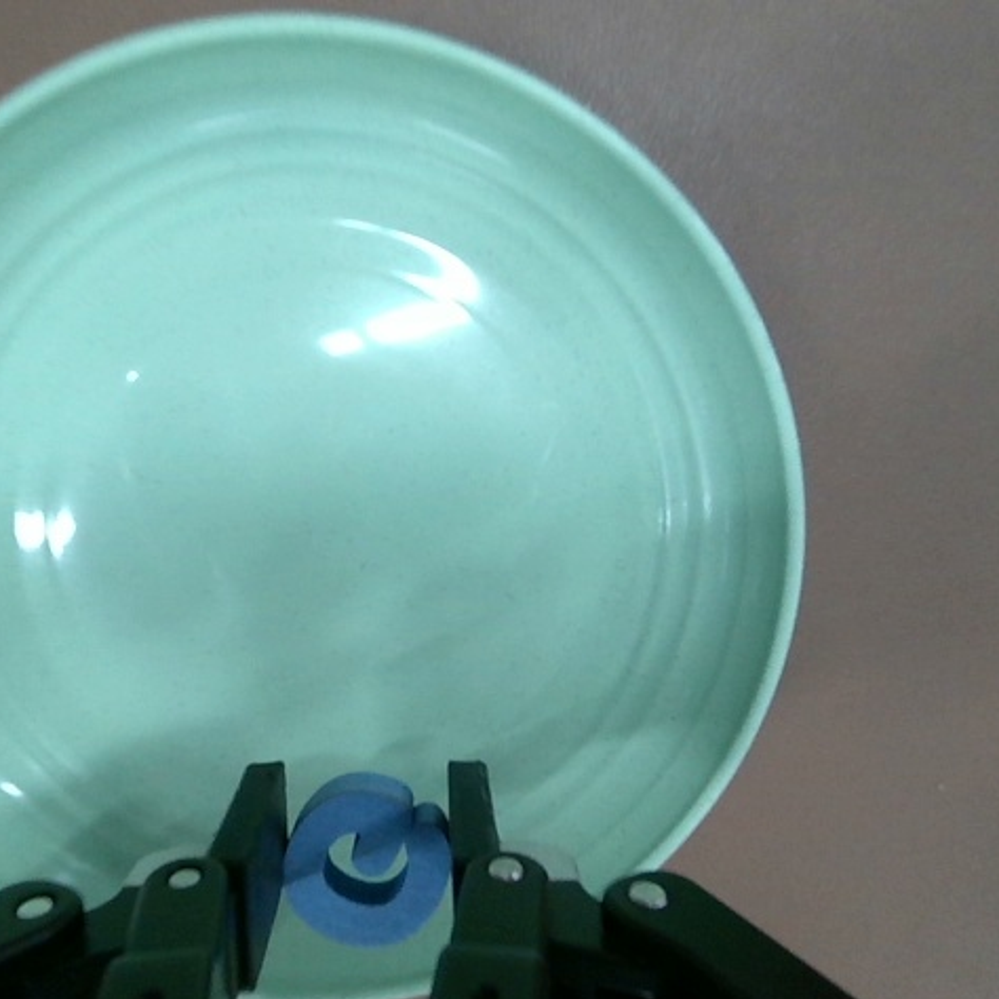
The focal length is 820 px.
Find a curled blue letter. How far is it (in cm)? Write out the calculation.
Position in the image: (365, 860)
Endpoints: (342, 943), (397, 779)
Span in the image = sqrt((397 - 342)**2 + (943 - 779)**2) = 173 px
Physical span ~ 3.1 cm
Distance = focal length * physical span / span in the image = 820 * 3.1 / 173 = 14.7 cm
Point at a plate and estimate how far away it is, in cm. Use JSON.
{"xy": [310, 485], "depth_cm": 17.8}
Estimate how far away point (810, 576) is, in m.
0.187
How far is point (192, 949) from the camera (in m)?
0.095
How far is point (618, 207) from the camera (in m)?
0.155
